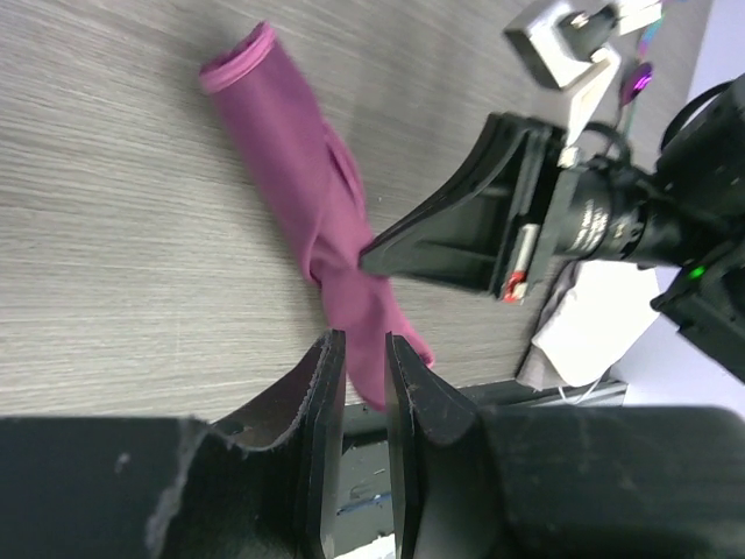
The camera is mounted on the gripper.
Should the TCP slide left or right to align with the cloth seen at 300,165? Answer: Left.
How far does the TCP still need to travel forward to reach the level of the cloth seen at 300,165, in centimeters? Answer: ~12.1 cm.
